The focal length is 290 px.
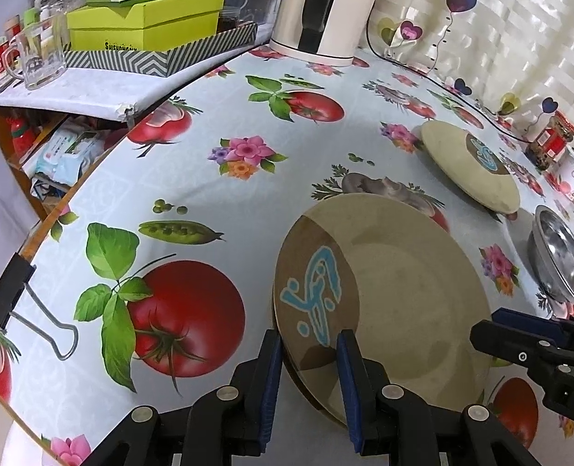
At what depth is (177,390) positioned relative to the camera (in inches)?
4.63

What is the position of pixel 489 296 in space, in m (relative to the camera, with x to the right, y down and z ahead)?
(0.164, 0.047, 0.184)

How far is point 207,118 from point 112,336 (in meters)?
0.203

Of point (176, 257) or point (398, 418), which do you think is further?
point (176, 257)

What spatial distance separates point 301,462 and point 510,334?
129 mm

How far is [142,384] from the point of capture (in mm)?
116

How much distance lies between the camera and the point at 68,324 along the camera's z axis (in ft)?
0.404

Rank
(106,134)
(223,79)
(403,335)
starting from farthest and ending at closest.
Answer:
(106,134) → (223,79) → (403,335)

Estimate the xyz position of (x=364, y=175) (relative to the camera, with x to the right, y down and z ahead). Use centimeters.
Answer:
(6.5, -5.0, 23.4)

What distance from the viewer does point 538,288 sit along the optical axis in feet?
0.669

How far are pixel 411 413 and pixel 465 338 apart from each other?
12.0 cm

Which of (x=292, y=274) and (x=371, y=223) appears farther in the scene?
(x=371, y=223)

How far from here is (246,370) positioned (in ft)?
0.290

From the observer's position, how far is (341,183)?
222mm

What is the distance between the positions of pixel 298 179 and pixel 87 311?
0.566 ft

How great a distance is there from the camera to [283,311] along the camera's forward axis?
0.398 feet

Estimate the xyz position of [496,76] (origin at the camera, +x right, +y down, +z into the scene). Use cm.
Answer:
(44.4, -36.8, 43.0)

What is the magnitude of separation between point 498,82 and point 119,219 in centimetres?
72.0

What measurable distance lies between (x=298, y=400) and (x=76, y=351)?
0.127 meters

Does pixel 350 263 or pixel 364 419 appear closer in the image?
pixel 364 419

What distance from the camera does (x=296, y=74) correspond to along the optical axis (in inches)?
13.38

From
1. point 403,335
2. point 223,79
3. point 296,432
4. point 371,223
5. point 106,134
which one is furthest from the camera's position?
point 106,134

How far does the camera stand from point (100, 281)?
14.3cm
